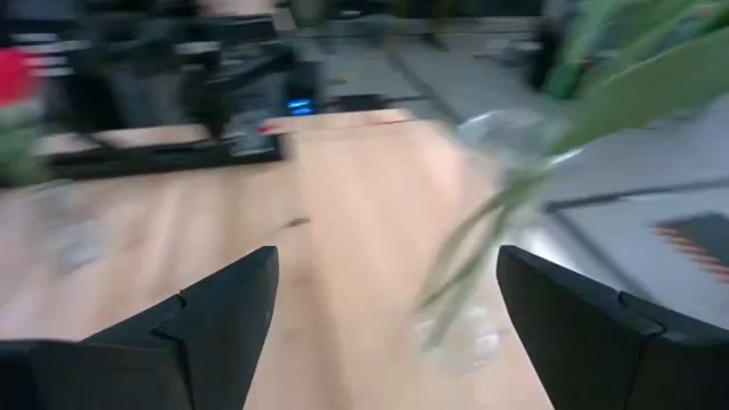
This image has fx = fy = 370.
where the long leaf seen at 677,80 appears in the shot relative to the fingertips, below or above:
above
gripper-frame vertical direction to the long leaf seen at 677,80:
up
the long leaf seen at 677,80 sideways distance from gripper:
7.8 cm to the right
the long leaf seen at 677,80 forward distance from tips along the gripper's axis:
1.3 cm
